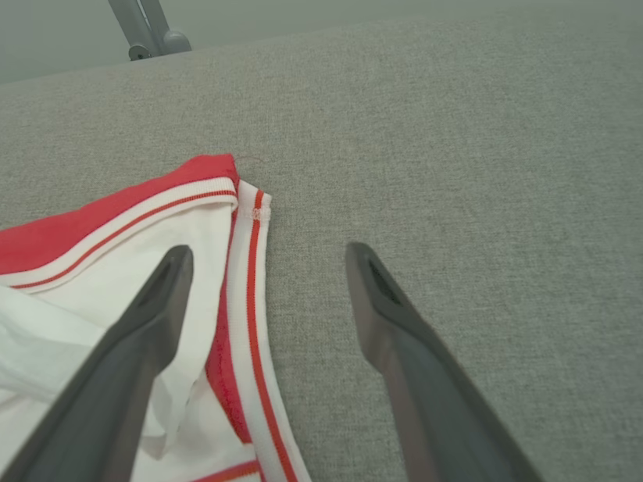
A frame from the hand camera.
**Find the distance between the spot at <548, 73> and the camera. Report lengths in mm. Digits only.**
242

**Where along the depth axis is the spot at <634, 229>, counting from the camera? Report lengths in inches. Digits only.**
7.2

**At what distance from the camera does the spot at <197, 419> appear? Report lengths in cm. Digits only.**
13.7

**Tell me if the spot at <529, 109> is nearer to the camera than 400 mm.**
yes

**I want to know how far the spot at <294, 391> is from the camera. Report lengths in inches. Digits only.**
5.7

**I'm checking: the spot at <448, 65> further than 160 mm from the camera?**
yes

